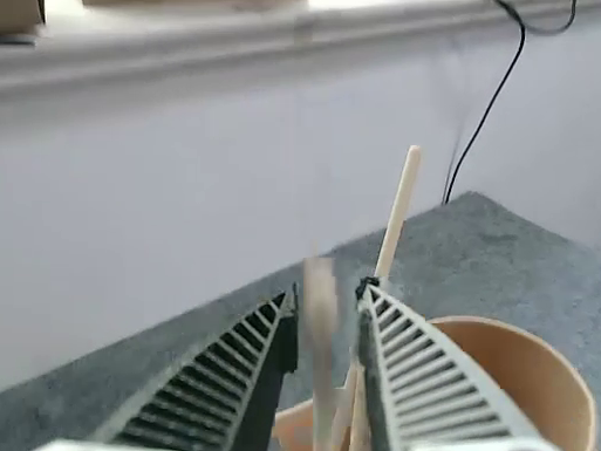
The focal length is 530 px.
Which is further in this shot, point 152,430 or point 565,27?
point 565,27

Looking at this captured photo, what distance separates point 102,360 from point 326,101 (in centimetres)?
29.0

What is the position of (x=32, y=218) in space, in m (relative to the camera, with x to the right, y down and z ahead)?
(-0.188, -0.005, 0.375)

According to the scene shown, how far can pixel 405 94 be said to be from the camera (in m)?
0.52

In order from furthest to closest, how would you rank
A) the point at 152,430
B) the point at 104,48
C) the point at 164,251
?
the point at 164,251 > the point at 104,48 > the point at 152,430

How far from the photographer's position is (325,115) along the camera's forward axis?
47.9 centimetres

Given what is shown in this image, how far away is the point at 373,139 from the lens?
1.733 ft

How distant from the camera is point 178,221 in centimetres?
45.3

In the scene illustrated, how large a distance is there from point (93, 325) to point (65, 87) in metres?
0.20

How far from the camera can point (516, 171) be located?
2.276 feet

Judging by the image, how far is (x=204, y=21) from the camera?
1.197ft

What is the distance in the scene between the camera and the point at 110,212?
0.41 m

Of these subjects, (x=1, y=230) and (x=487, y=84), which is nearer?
(x=1, y=230)

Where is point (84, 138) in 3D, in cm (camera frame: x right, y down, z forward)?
(-14.8, -5.9, 36.5)

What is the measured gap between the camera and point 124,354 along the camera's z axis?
1.471 ft

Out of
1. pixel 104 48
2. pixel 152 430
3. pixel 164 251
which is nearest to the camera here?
pixel 152 430

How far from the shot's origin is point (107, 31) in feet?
1.08

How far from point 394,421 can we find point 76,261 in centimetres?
38.0

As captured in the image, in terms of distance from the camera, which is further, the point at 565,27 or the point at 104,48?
the point at 565,27

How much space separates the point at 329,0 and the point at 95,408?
37.3 centimetres

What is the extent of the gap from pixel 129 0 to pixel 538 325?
44.3 centimetres

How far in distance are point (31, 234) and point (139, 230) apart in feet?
0.26

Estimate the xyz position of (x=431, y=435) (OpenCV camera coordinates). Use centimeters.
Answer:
(2.0, 3.2, 8.3)
